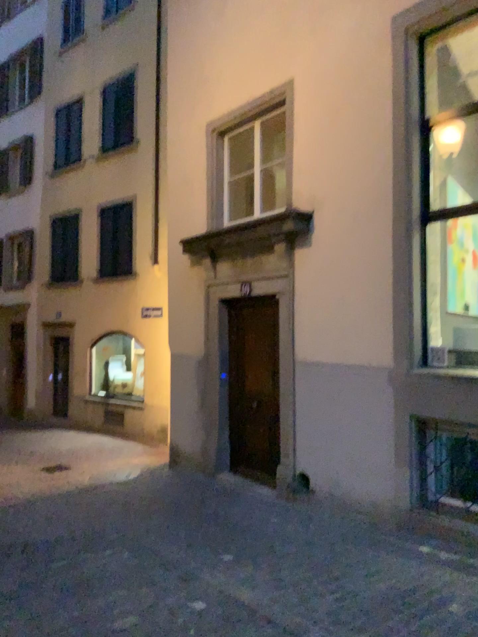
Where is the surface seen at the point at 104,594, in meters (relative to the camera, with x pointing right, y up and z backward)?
(-0.84, -1.78, -3.33)

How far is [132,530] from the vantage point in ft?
14.9

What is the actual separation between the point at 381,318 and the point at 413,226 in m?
0.86

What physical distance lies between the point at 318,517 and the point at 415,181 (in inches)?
122

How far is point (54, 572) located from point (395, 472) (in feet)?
9.54

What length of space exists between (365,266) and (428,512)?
2215 mm

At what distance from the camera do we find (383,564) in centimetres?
367

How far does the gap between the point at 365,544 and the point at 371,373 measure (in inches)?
58.5

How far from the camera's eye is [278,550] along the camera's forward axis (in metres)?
4.00

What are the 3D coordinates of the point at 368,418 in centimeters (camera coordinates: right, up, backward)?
(121, -98, -488)

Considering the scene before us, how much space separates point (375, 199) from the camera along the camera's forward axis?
4.89 metres

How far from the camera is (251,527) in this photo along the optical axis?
4496 mm

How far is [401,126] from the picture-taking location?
15.3 ft

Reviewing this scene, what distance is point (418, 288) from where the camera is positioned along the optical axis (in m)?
4.66

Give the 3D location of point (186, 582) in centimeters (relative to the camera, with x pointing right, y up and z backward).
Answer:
(-34, -179, -349)

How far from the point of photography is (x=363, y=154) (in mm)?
4949

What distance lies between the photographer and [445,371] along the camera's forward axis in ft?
14.7
